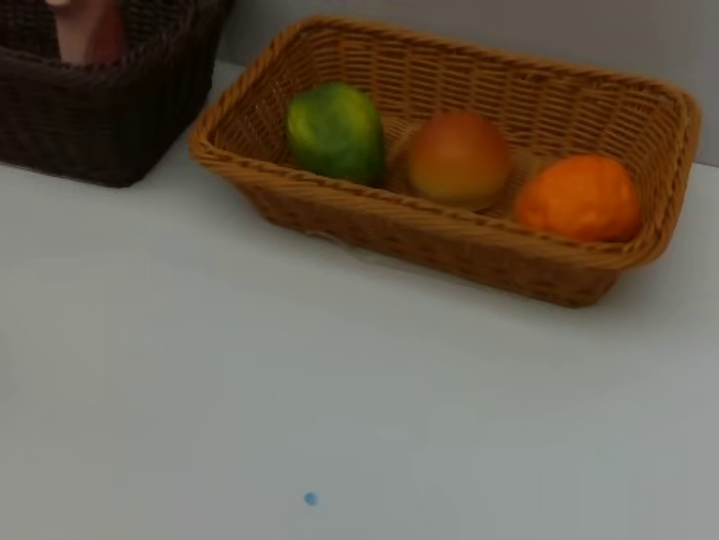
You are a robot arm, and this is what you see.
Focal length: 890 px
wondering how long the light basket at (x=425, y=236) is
The maximum extent of the light basket at (x=425, y=236) is roughly 282 mm.
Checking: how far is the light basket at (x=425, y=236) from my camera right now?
The range from the camera to the light basket at (x=425, y=236) is 515 mm.
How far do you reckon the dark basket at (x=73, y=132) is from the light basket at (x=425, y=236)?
The distance of the dark basket at (x=73, y=132) from the light basket at (x=425, y=236) is about 224 mm.
